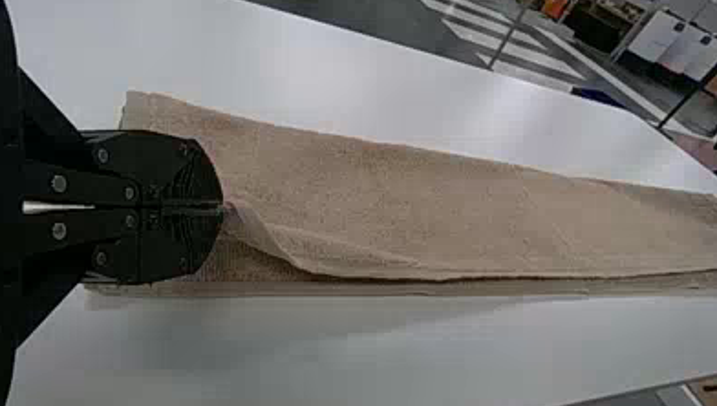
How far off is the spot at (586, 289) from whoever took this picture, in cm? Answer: The estimated depth of the spot at (586, 289) from the camera is 35.9cm.
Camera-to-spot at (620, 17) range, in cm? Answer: The z-distance from the camera to the spot at (620, 17) is 763.0cm.
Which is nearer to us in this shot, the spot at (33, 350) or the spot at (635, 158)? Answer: Of the spot at (635, 158) and the spot at (33, 350), the one nearer the lens is the spot at (33, 350).
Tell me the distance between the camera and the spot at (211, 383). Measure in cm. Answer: The estimated depth of the spot at (211, 383) from the camera is 18.8cm.
